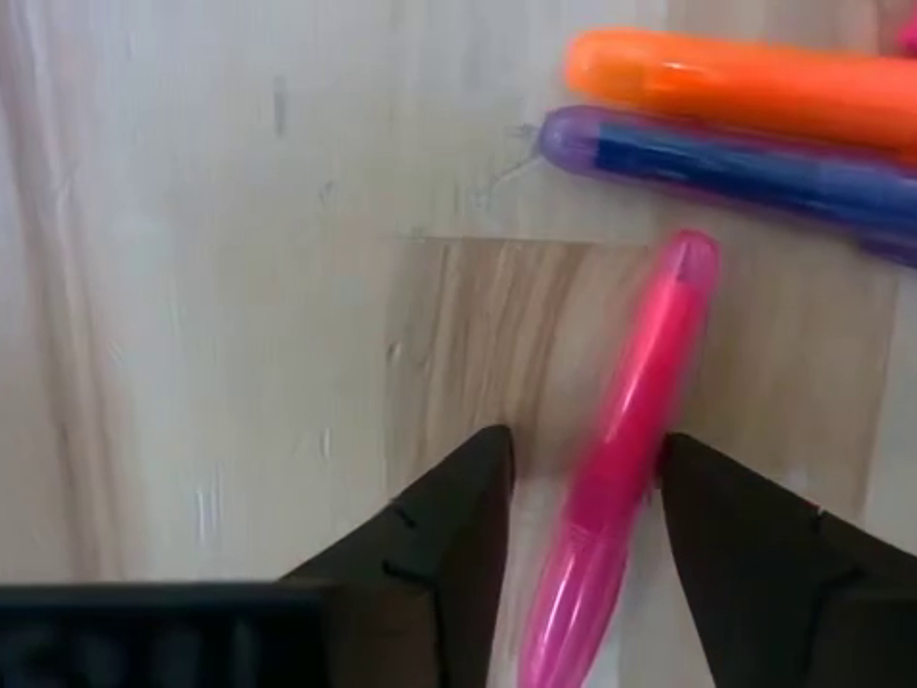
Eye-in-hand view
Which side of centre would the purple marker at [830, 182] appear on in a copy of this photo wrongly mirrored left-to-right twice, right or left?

right

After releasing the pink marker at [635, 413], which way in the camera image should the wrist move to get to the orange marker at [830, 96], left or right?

right

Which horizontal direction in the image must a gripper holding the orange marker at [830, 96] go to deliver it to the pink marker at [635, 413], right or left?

left

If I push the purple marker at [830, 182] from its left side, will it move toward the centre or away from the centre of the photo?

away from the centre

